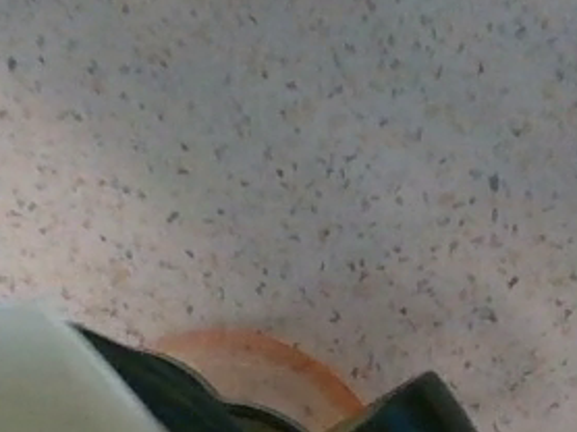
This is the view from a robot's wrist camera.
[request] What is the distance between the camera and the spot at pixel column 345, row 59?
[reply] Approximately 25.4 cm.
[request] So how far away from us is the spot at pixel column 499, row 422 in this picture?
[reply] Approximately 23.2 cm.
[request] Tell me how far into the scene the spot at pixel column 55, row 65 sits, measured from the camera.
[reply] Approximately 26.6 cm.
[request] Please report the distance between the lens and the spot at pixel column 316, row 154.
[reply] Approximately 25.1 cm.
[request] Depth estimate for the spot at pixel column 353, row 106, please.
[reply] Approximately 25.1 cm.
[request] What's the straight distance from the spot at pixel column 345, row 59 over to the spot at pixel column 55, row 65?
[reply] Approximately 9.2 cm.
